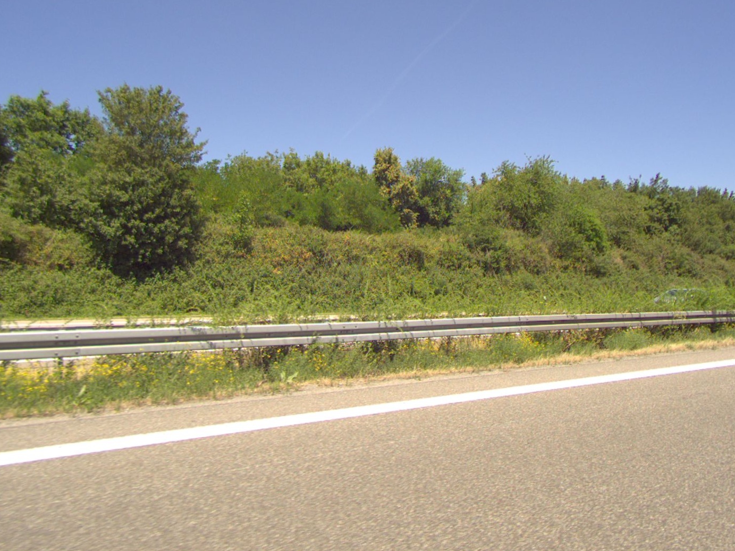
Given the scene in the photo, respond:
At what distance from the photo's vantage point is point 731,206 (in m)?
71.5

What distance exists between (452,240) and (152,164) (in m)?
23.0

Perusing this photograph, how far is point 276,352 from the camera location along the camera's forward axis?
7874mm

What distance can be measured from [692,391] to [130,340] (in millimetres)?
7286

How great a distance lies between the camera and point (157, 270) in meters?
28.1

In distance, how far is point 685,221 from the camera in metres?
62.3

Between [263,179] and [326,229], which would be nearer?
[326,229]

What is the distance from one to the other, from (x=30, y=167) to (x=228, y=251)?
38.7ft

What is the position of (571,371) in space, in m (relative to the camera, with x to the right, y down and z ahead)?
(3.11, 1.41, 8.25)

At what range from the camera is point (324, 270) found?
34490 mm

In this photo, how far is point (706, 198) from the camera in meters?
72.4

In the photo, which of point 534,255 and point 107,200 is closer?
point 107,200

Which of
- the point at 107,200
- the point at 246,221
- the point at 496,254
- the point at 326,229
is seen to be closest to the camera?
the point at 107,200

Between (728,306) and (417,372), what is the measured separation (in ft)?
36.5

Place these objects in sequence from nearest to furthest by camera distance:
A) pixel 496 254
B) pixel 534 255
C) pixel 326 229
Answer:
pixel 326 229
pixel 496 254
pixel 534 255

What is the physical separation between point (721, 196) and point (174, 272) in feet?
238

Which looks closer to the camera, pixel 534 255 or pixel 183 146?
pixel 183 146

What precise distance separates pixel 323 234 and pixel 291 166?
14607mm

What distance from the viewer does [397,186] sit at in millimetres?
48712

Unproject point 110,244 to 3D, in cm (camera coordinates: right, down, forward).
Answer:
(-1358, -157, 2690)

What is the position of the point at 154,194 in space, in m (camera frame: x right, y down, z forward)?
(-11.57, -4.24, 27.71)

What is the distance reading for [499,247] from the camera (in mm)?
43262

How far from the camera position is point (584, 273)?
48.7m
